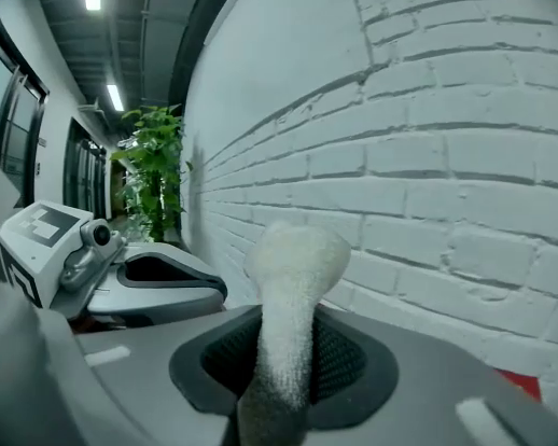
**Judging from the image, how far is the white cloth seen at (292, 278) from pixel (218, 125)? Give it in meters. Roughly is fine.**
Approx. 0.95 m

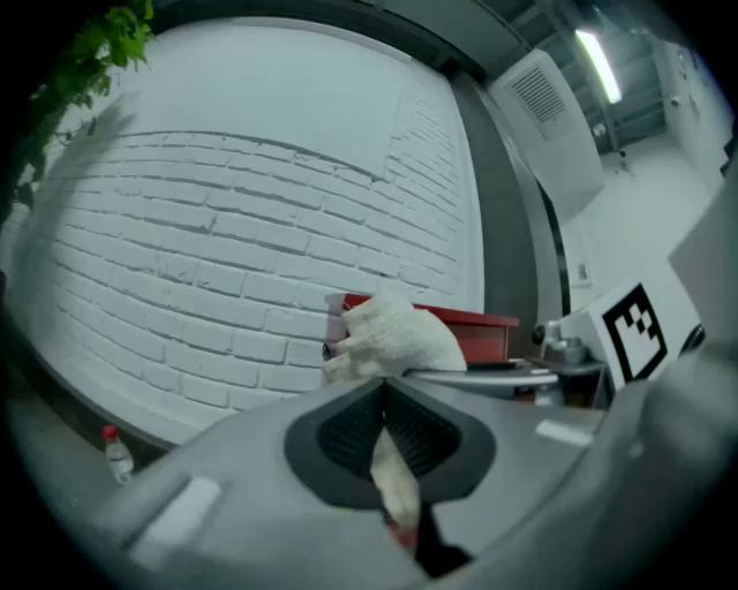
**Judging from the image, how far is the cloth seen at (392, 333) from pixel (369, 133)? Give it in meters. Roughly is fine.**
Approx. 0.72 m

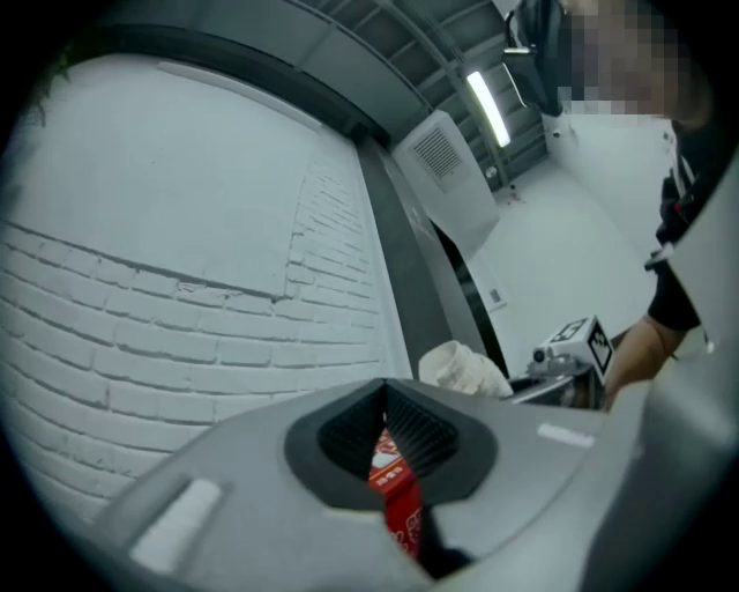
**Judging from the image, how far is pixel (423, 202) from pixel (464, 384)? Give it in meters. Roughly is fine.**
Approx. 2.47 m

